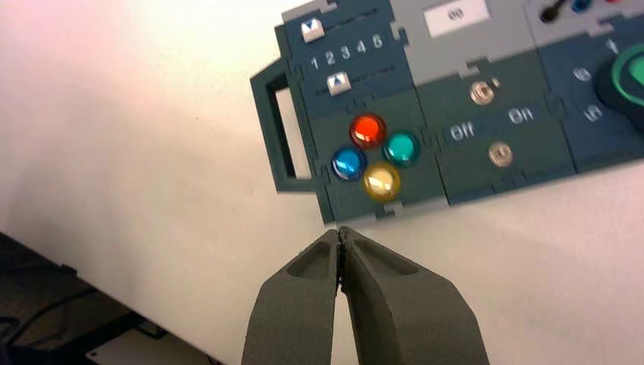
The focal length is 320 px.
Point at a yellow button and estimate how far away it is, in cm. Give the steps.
Location: (382, 182)
Edge pixels: (381, 162), (381, 202)
Span in pixels = 202 - 162 = 40 px
Physical span ≈ 3.5 cm
Depth = focal length * physical span / span in pixels = 320 * 3.5 / 40 = 28.0 cm
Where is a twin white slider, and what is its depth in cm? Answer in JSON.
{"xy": [311, 29], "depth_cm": 28.8}
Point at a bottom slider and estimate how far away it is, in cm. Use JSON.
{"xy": [338, 83], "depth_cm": 28.1}
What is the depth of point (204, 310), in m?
0.417
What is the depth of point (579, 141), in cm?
25.1
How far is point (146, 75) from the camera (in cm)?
44.6
